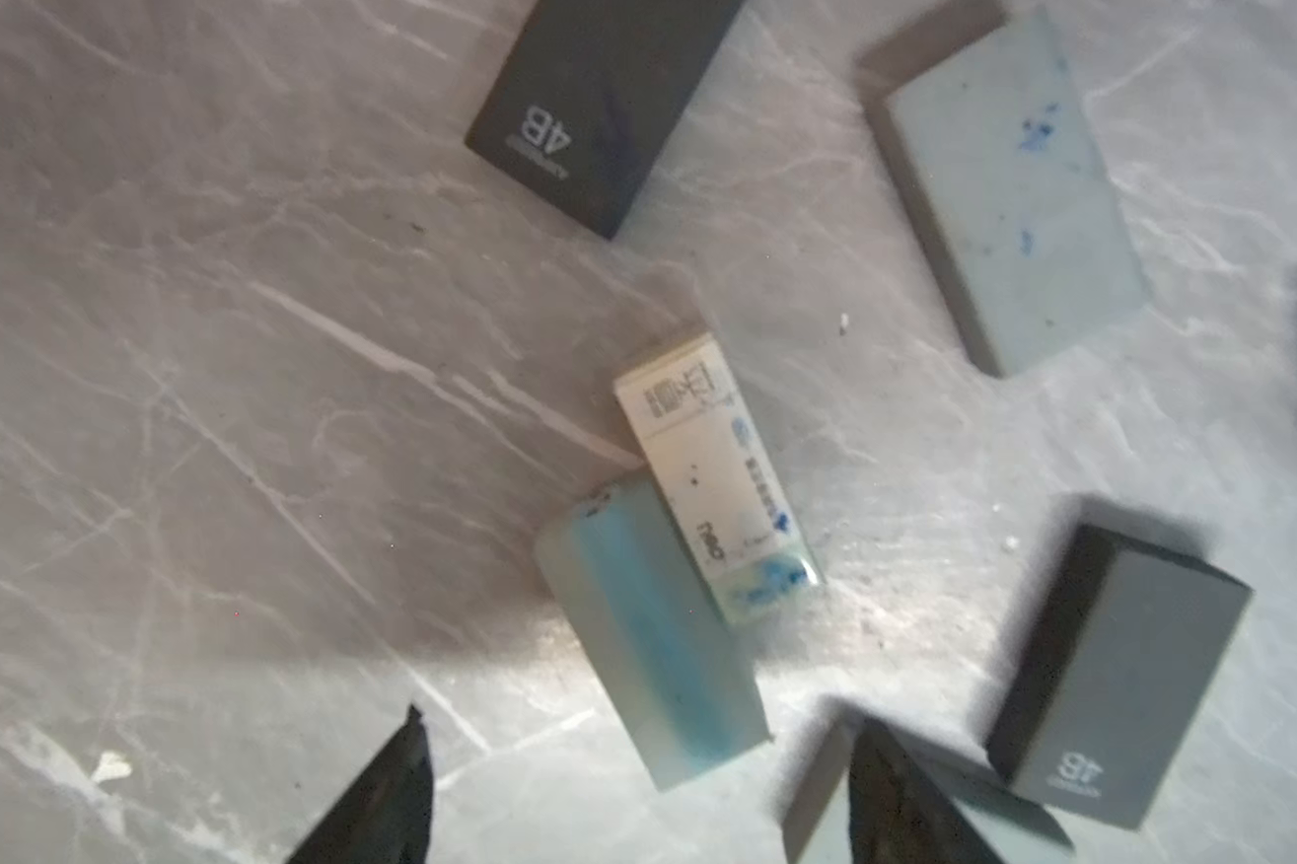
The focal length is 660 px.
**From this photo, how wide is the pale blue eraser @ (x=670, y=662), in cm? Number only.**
2.2

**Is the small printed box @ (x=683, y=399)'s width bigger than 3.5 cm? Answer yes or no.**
No

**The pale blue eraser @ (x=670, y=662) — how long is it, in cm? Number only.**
4.6

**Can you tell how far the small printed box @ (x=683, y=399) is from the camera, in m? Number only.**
0.099

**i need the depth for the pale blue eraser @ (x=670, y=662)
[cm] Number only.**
10.5

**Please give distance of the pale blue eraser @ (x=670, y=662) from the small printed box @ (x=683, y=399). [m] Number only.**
0.040

